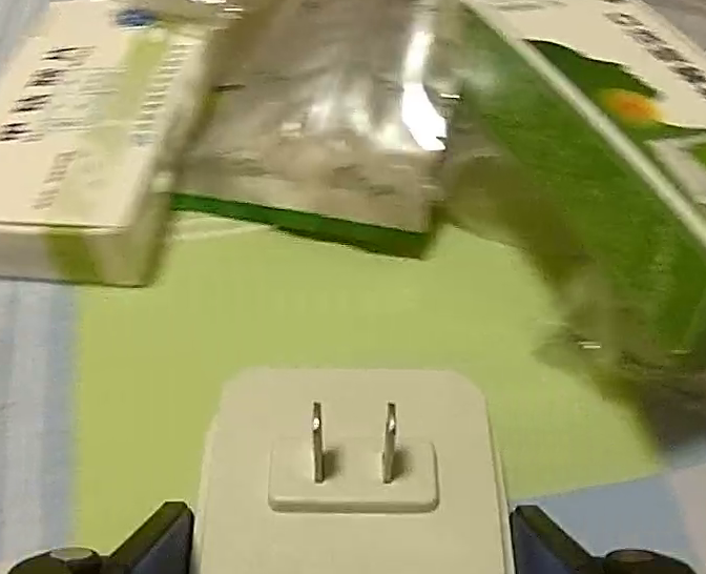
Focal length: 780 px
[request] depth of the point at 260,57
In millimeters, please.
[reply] ~245 mm.
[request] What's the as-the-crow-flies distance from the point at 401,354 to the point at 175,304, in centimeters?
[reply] ~6.4 cm.
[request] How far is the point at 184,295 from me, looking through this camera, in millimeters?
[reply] ~217 mm.
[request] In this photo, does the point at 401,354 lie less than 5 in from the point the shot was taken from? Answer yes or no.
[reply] No.
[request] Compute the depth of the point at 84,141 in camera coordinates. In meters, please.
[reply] ~0.223 m.
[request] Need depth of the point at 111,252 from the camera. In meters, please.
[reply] ~0.207 m.
